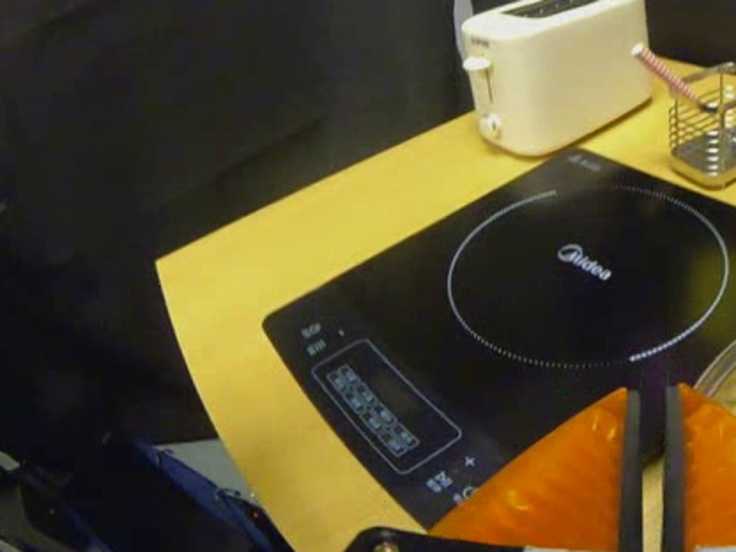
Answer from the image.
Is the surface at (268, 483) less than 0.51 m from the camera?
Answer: yep
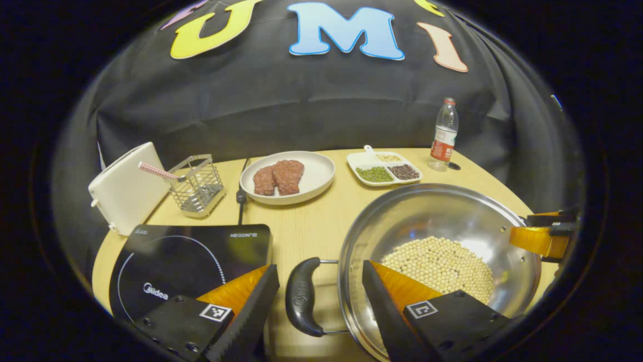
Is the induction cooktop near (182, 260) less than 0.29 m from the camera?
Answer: yep
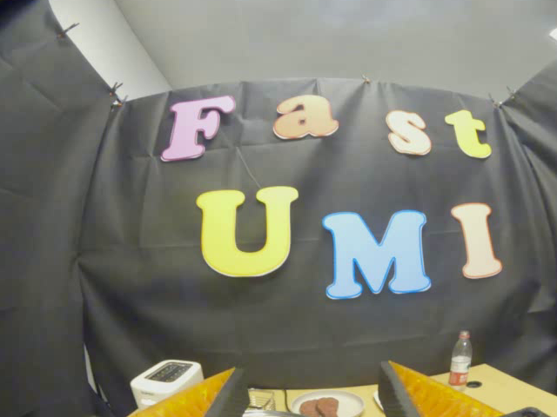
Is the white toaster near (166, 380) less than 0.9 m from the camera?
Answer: yep
